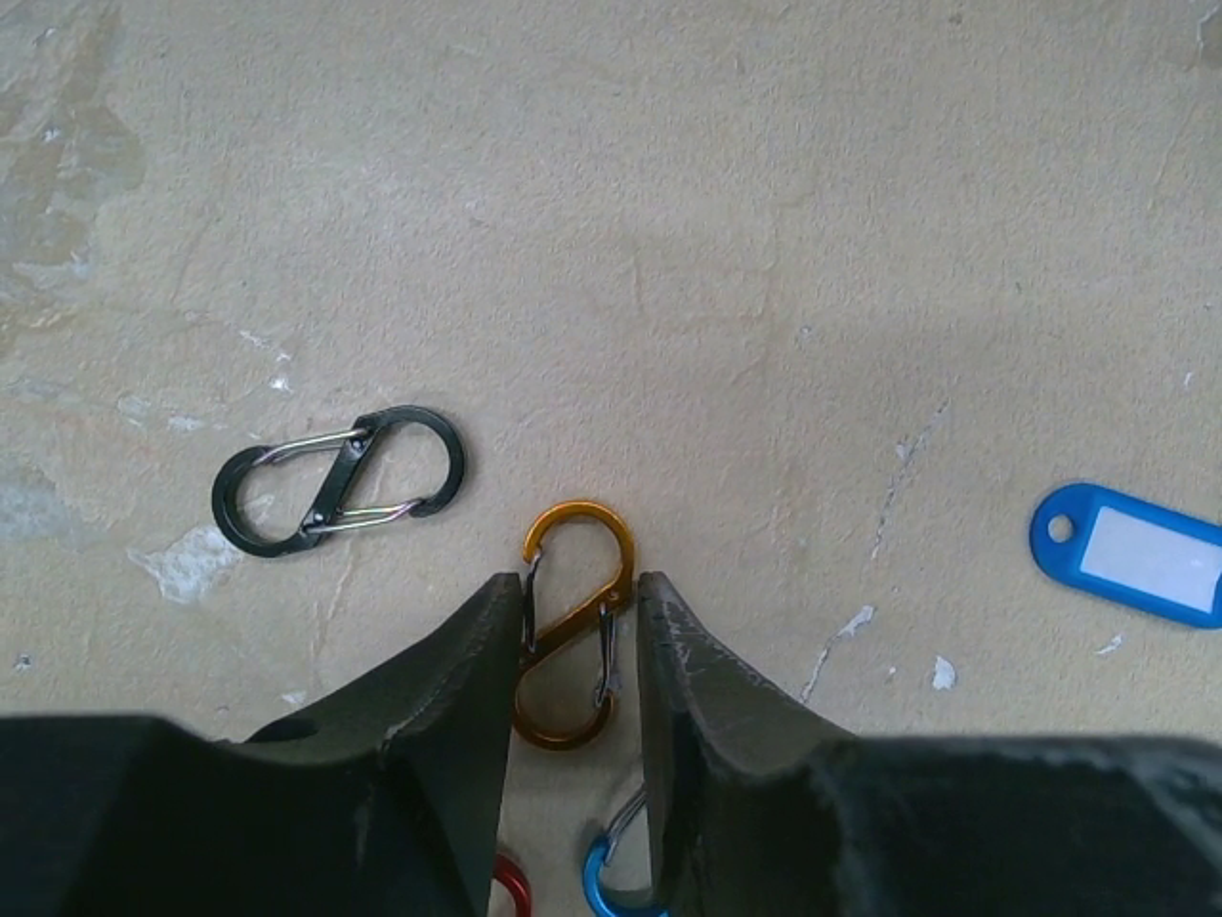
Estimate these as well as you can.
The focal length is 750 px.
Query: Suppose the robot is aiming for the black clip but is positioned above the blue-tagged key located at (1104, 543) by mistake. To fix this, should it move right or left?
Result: Left
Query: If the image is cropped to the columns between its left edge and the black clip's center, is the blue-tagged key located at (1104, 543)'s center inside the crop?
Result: No
